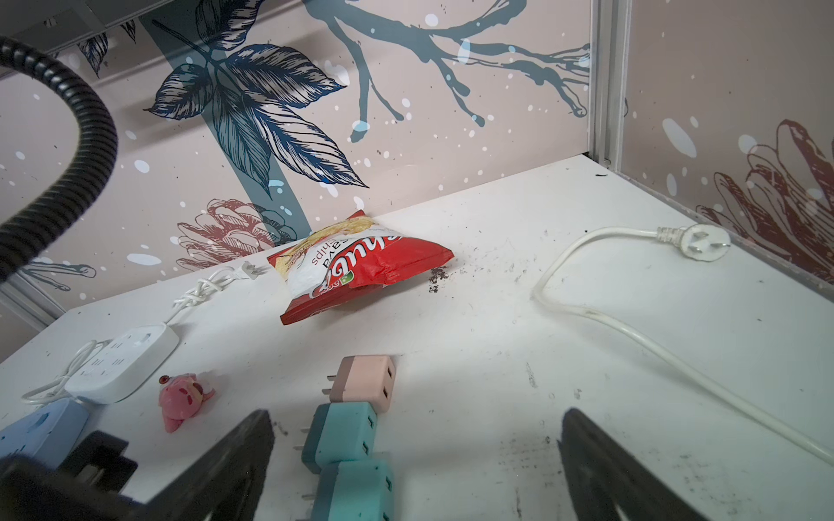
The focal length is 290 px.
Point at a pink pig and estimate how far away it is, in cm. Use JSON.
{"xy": [183, 395], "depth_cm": 28.8}
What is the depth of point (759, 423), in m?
0.172
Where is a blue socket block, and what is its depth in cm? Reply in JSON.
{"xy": [343, 429], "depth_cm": 21.5}
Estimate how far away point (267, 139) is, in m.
0.522
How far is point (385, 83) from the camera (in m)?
0.485
